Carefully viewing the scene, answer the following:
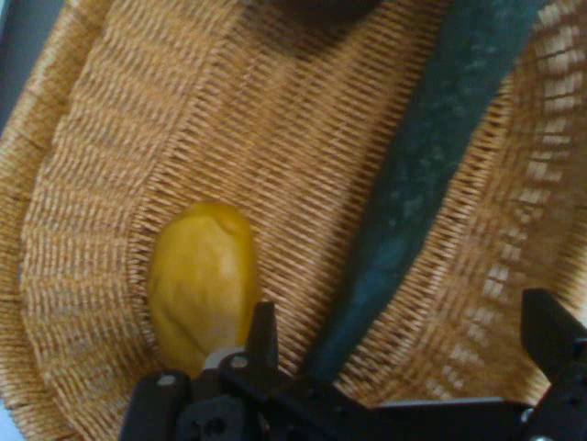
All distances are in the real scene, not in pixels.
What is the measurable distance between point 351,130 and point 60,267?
0.568ft

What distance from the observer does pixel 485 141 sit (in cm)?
29.9

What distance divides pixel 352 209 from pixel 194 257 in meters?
0.09

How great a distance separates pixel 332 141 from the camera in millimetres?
310

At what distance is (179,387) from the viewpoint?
11.8 centimetres

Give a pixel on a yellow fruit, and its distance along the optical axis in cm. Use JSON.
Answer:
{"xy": [203, 277], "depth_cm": 26.9}

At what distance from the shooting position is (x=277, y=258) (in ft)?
1.00

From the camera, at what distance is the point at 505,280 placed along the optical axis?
0.915ft

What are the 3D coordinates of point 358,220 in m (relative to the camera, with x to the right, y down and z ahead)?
(0.035, 0.000, 0.303)

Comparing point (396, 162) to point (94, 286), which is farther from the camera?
point (94, 286)

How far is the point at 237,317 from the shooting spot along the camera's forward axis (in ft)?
0.87

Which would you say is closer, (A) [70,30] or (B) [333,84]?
(A) [70,30]

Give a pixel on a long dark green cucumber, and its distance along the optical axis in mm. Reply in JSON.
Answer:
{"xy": [430, 156], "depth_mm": 252}

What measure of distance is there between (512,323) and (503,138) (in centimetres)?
9.8

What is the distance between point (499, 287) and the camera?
0.28m

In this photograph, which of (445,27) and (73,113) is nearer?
(445,27)

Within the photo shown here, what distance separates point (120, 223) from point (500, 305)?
20.6 cm

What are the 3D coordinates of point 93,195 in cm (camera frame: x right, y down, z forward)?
(-10.9, -1.3, 30.4)

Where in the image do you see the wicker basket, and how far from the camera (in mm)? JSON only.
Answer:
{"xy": [83, 304], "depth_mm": 295}

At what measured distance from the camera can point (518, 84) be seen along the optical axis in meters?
0.30
